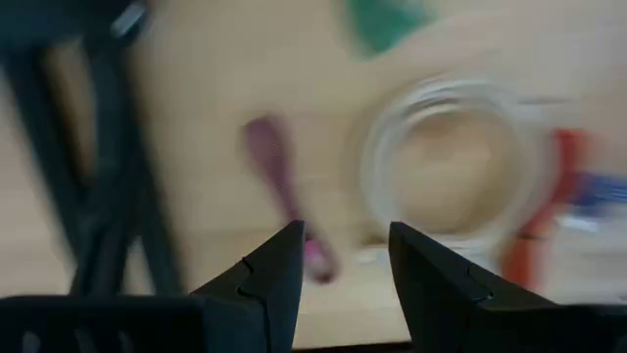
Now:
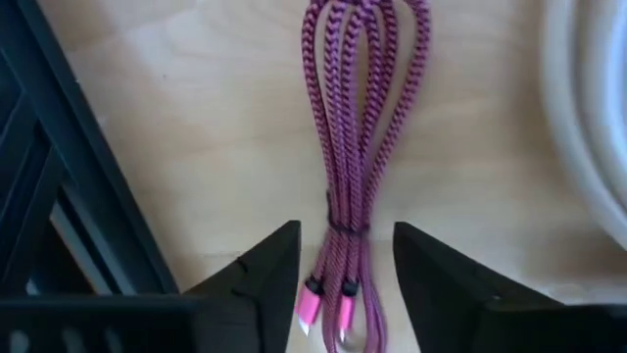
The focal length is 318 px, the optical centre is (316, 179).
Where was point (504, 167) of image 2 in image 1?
[348, 196]
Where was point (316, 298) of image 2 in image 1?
hidden
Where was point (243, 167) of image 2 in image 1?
[233, 185]
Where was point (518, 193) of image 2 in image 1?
[353, 207]
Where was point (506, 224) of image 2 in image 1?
[349, 220]
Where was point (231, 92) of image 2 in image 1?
[235, 150]
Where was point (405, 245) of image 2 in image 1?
on the gripper
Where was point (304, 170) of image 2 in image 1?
[264, 189]
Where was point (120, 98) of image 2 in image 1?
[172, 143]
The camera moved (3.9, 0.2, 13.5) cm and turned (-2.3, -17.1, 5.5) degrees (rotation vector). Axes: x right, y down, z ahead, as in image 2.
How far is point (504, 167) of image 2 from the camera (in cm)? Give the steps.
Same point in image 1: (348, 196)
Lens distortion: small
With the camera's turn undone = (348, 196) rotated by (2.3, 17.1, -5.5) degrees = (451, 176)
Disparity in x = 451 − 504 = -53 px
Pixels from centre = 451 − 316 = 135 px
Depth = (focal length × move right − pixels from centre × move ahead) / disparity = (318 × 3.9 − 135 × 13.5) / (-53) = (1240.2 − 1822.5) / (-53) = -582.3 / (-53) = 11.0 cm
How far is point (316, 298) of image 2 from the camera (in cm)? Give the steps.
Same point in image 1: hidden, so can't triangulate
Depth ≈ 13.1 cm
